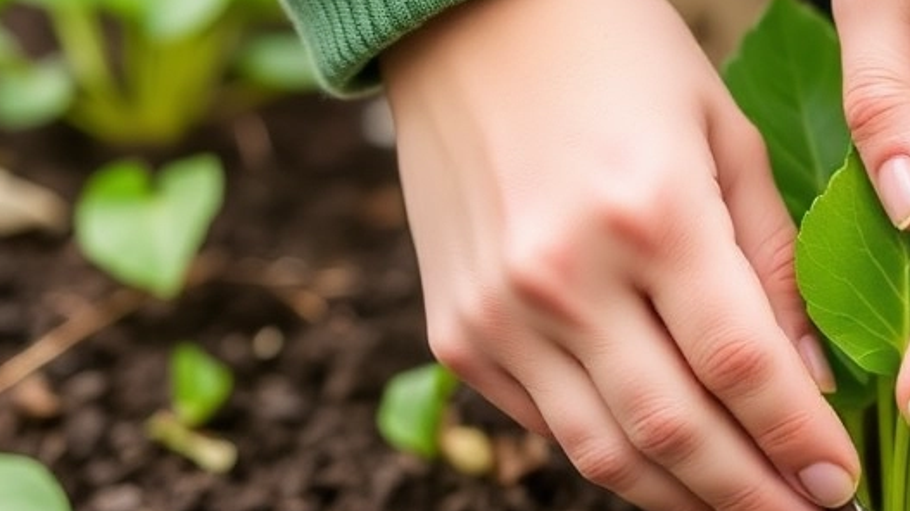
(1) 200 centimeters — is the small green sprout near x=149, y=220 closer than that to the camera? Yes or no?
Solution: Yes.
(2) How far would I have to move to get from pixel x=586, y=349 to the small green sprout near x=149, y=220 in a straight line, in centimeters? Number only.
Solution: 31.0
(3) distance pixel x=620, y=107 and pixel x=579, y=309
Give it in centimeters. Number only.
Solution: 5.2
(4) Quick one: depth of pixel x=579, y=309, in centimeters? Number only.
Solution: 56.4
(5) Say whether pixel x=221, y=415 is located less than 50 centimeters from the camera that shot this. Yes or no?
Solution: No.
(6) How far is pixel x=620, y=107 from me, looking through this camera, in centimeters? Number only.
Solution: 57.6
(7) What's the camera's distance to pixel x=586, y=349, in centimeters? Number only.
Solution: 57.0
